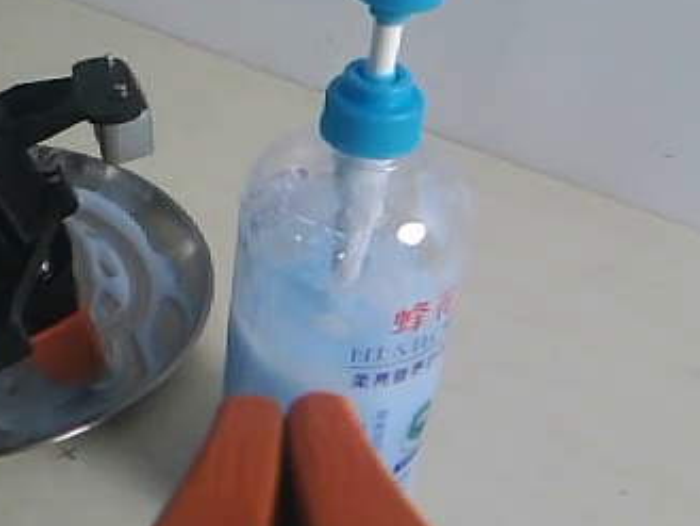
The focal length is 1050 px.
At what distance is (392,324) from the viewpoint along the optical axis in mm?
373

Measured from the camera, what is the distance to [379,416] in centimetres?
40.2

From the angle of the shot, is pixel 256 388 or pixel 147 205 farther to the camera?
pixel 147 205

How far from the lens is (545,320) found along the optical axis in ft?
2.022

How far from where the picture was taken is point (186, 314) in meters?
0.567

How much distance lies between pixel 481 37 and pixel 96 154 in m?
0.273

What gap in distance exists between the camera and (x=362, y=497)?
9.4cm

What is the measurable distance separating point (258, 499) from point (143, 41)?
2.539 ft

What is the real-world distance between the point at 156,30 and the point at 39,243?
428 mm

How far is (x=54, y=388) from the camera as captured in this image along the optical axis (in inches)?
20.46

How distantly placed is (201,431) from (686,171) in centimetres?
36.8

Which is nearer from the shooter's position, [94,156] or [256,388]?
[256,388]

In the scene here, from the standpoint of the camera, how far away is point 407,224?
1.214ft

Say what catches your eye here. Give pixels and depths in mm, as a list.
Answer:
- bottle (350, 292): 368 mm

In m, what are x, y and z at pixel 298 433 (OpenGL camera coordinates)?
(-0.005, -0.017, -0.106)

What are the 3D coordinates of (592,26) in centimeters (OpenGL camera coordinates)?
(15.3, 15.0, -66.9)

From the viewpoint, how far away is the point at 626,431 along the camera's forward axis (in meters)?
0.555

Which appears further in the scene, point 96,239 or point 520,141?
point 520,141
